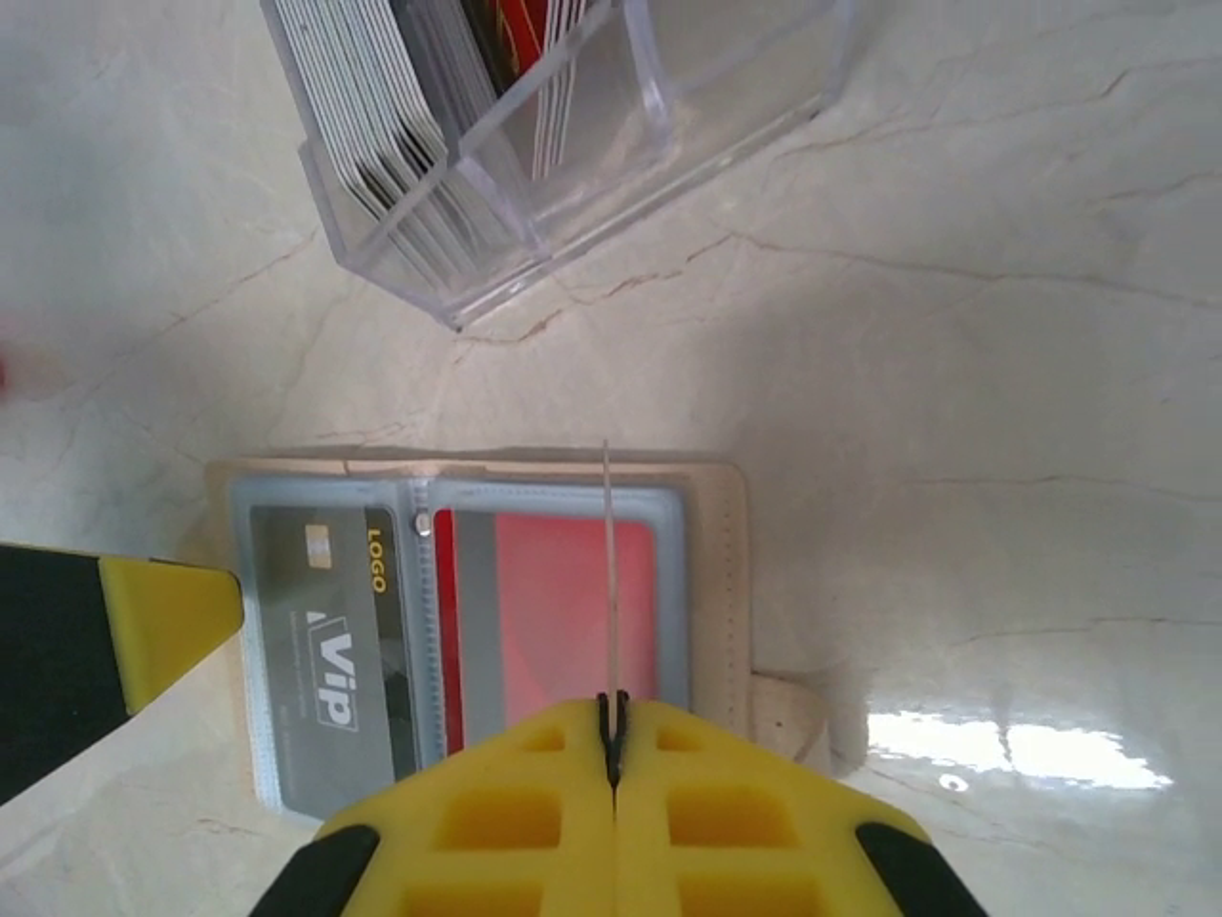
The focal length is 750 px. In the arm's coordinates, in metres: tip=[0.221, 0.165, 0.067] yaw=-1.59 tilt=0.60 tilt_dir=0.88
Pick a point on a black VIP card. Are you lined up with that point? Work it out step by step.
Black VIP card: pixel (327, 652)
Spot straight below the gripper: (756, 615)
Offset right in the image ≈ -0.110 m
Offset up in the image ≈ -0.023 m
Image right, in the arm's axes = (cos(yaw), sin(yaw)) = (cos(-1.59), sin(-1.59)) = (-0.019, -1.000)
Image up, in the arm's axes = (-sin(yaw), cos(yaw)) = (1.000, -0.019)
Move = offset right · image right + offset up · image up = -0.110 · (-0.019, -1.000) + (-0.023) · (1.000, -0.019) = (-0.021, 0.110) m
New position = tip + move = (0.221, 0.165) + (-0.021, 0.110) = (0.200, 0.275) m
Length of the move = √((-0.021)² + 0.110²) = 0.112 m
Lined up (within 0.02 m)? 0.112 ≥ 0.02, so no
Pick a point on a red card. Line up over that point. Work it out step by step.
Red card: pixel (556, 595)
Spot straight below the gripper: (756, 615)
Offset right in the image ≈ -0.041 m
Offset up in the image ≈ 0.001 m
Image right, in the arm's axes = (cos(yaw), sin(yaw)) = (cos(-1.59), sin(-1.59)) = (-0.019, -1.000)
Image up, in the arm's axes = (-sin(yaw), cos(yaw)) = (1.000, -0.019)
Move = offset right · image right + offset up · image up = -0.041 · (-0.019, -1.000) + 0.001 · (1.000, -0.019) = (0.002, 0.041) m
New position = tip + move = (0.221, 0.165) + (0.002, 0.041) = (0.223, 0.206) m
Length of the move = √(0.002² + 0.041²) = 0.041 m
Lined up already (within 0.02 m)? 0.041 ≥ 0.02, so no
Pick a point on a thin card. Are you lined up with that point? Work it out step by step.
Thin card: pixel (608, 575)
Spot straight below the gripper: (756, 615)
Offset right in the image ≈ -0.028 m
Offset up in the image ≈ 0.006 m
Image right, in the arm's axes = (cos(yaw), sin(yaw)) = (cos(-1.59), sin(-1.59)) = (-0.019, -1.000)
Image up, in the arm's axes = (-sin(yaw), cos(yaw)) = (1.000, -0.019)
Move = offset right · image right + offset up · image up = -0.028 · (-0.019, -1.000) + 0.006 · (1.000, -0.019) = (0.007, 0.028) m
New position = tip + move = (0.221, 0.165) + (0.007, 0.028) = (0.228, 0.193) m
Length of the move = √(0.007² + 0.028²) = 0.029 m
Lined up (within 0.02 m)? 0.029 ≥ 0.02, so no
